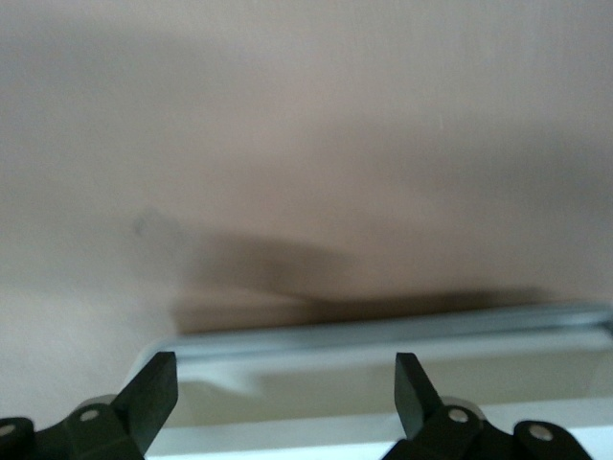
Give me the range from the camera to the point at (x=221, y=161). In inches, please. About 7.1 in.
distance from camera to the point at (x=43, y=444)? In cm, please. About 10.0 cm.
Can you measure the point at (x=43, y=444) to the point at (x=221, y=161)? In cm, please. About 12.6 cm.
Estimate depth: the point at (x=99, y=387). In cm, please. About 26.2 cm.
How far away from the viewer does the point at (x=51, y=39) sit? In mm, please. About 156 mm.
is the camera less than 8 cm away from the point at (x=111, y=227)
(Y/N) N.
